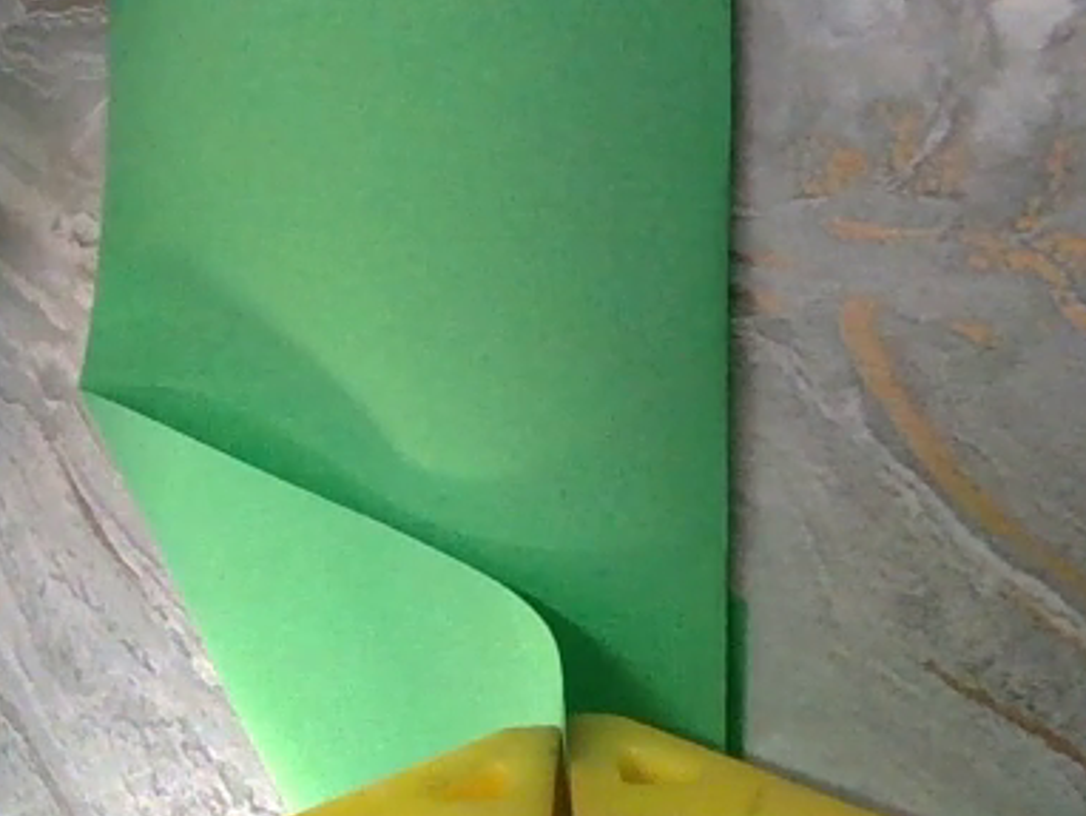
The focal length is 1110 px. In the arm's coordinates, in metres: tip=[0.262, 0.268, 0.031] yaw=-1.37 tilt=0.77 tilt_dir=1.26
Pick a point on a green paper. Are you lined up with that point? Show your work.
Green paper: pixel (407, 373)
Going straight down, the gripper lands at: (659, 719)
Offset right in the image ≈ -0.031 m
Offset up in the image ≈ 0.031 m
Image right, in the arm's axes = (cos(yaw), sin(yaw)) = (cos(-1.37), sin(-1.37)) = (0.199, -0.980)
Image up, in the arm's axes = (-sin(yaw), cos(yaw)) = (0.980, 0.199)
Move = offset right × image right + offset up × image up = -0.031 × (0.199, -0.980) + 0.031 × (0.980, 0.199) = (0.024, 0.037) m
Goal = tip + move = (0.262, 0.268) + (0.024, 0.037) = (0.286, 0.305) m
Distance to move = √(0.024² + 0.037²) = 0.044 m
Lined up (within 0.02 m)? 0.044 ≥ 0.02, so no
